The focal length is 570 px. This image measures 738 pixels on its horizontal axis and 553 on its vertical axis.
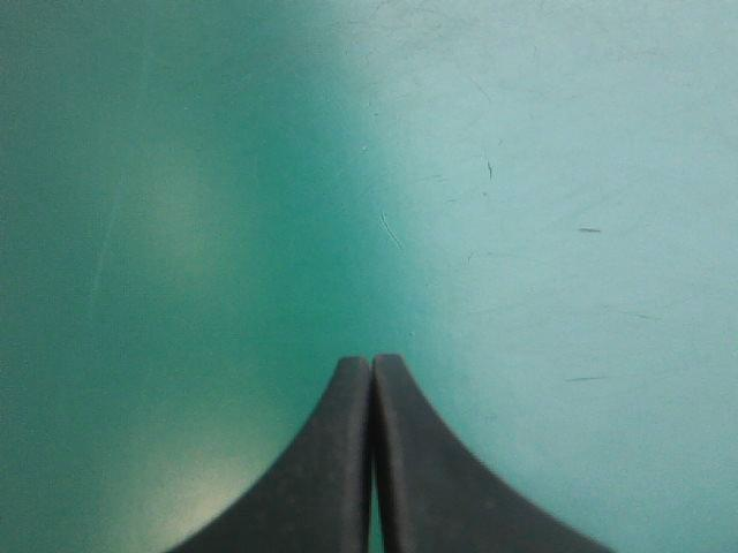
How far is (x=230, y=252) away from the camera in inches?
10.68

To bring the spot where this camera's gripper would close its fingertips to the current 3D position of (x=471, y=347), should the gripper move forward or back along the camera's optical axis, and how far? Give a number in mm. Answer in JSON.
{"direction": "forward", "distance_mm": 116}

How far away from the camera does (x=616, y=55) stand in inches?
10.81

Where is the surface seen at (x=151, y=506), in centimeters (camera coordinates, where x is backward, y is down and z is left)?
(-23.5, 10.6, 8.7)

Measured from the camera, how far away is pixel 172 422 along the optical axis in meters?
0.25

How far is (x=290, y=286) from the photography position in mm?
260

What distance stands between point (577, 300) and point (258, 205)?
5.96 inches

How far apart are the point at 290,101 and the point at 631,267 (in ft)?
0.59

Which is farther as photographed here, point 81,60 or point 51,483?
point 81,60

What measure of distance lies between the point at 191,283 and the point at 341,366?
176 millimetres

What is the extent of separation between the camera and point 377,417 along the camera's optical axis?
3.72 inches

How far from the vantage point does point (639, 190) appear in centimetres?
24.9

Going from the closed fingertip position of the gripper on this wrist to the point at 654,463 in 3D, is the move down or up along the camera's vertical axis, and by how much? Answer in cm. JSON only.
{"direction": "down", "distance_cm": 4.7}

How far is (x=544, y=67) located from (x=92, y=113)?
0.789 ft

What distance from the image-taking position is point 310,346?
0.814 feet

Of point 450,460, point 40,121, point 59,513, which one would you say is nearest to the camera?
point 450,460

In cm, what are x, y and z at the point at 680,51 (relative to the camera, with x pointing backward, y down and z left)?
(-27.0, -9.2, -14.8)

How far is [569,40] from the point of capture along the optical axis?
11.11 inches

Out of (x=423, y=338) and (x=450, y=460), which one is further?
(x=423, y=338)

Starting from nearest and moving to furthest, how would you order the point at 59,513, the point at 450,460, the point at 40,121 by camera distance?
the point at 450,460 → the point at 59,513 → the point at 40,121

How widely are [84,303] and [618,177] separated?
253 millimetres

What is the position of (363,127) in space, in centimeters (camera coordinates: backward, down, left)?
(-28.4, -6.0, 0.0)

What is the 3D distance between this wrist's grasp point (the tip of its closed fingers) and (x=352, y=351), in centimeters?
12.5

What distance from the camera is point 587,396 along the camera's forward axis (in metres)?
0.22

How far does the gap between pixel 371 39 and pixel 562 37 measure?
9.6cm

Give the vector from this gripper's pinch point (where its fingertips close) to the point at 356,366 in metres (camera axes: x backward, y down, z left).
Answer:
(0.011, -0.009, 0.003)
